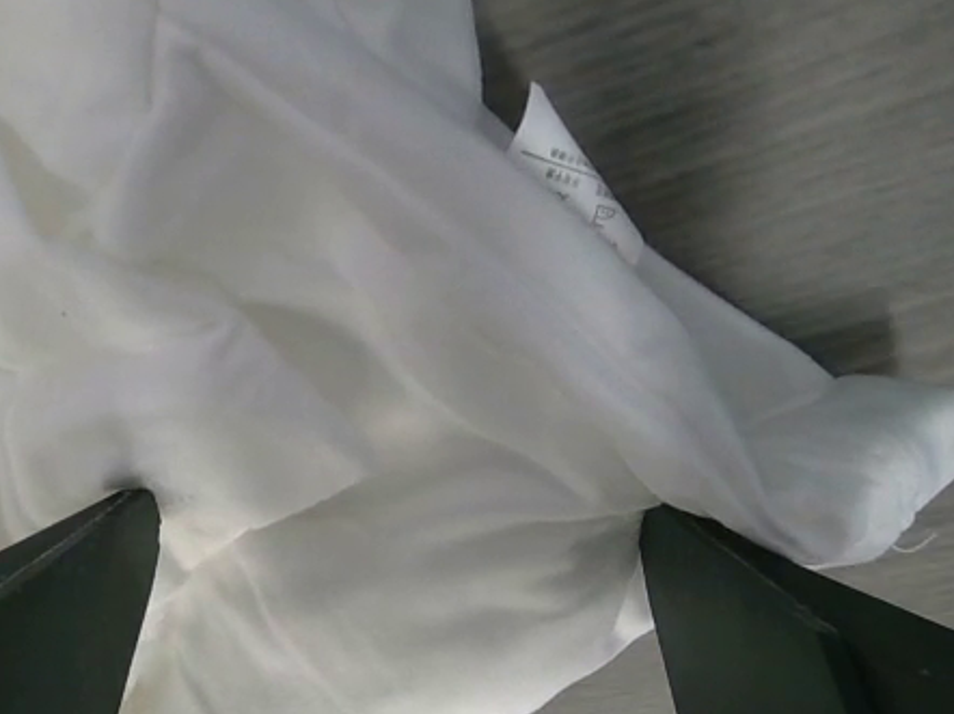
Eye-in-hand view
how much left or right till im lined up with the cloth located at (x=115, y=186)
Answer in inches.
Roughly 1.7 in to the left.
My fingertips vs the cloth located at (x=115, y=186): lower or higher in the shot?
The fingertips are lower in the shot.
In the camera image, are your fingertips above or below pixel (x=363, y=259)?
The fingertips appear below pixel (x=363, y=259) in the camera image.
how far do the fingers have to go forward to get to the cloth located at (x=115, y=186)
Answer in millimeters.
Approximately 26 mm.
